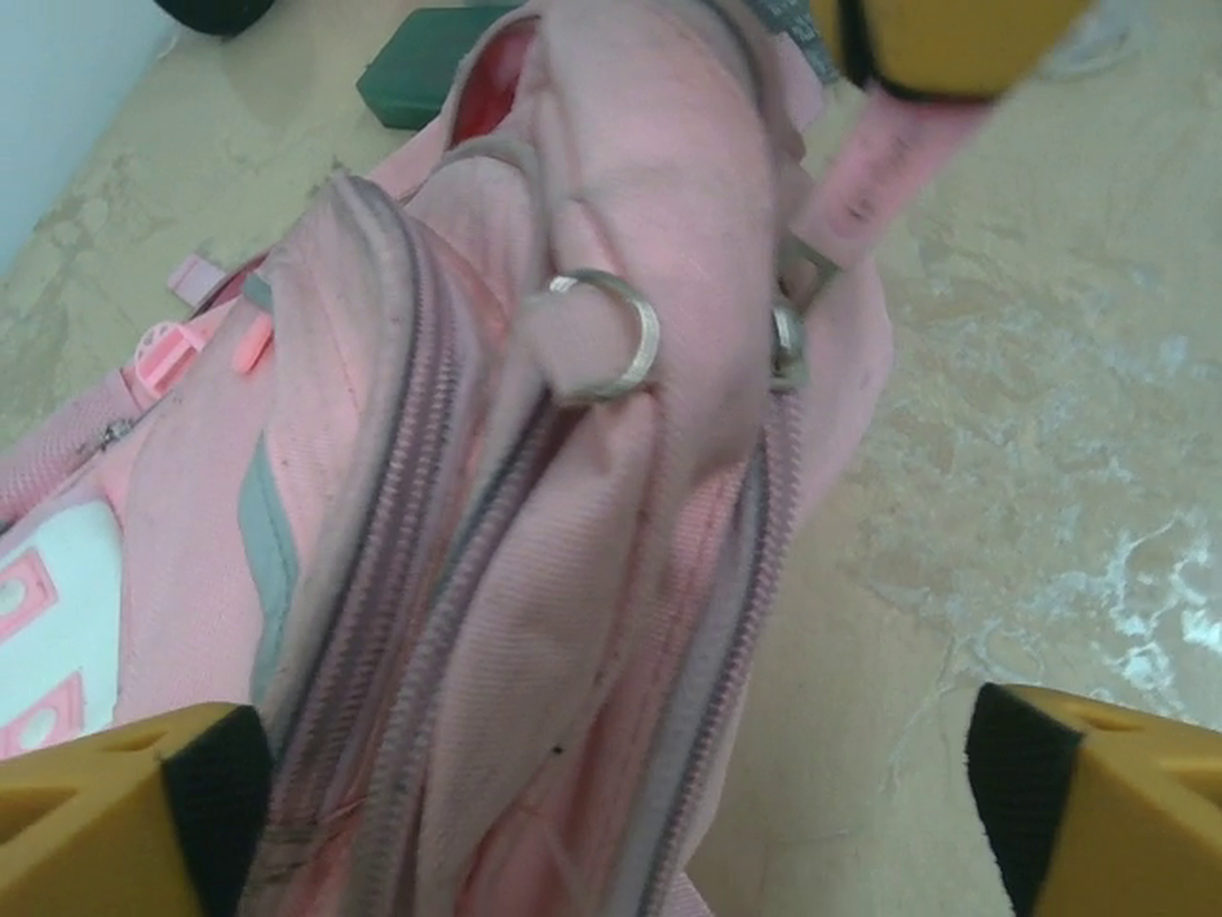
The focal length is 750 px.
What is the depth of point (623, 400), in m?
0.080
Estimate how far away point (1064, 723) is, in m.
0.078
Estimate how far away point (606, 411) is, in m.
0.081
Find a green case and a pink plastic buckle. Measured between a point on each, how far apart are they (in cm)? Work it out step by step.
Green case: pixel (405, 85), depth ≈ 40.3 cm
Pink plastic buckle: pixel (167, 348), depth ≈ 29.5 cm
Gap across the image ≈ 17.2 cm
Depth gap = 40.3 - 29.5 = 10.8 cm
Straight-line distance = sqrt(gap across the image^2 + depth gap^2) = sqrt(17.2^2 + 10.8^2) = 20.3 cm
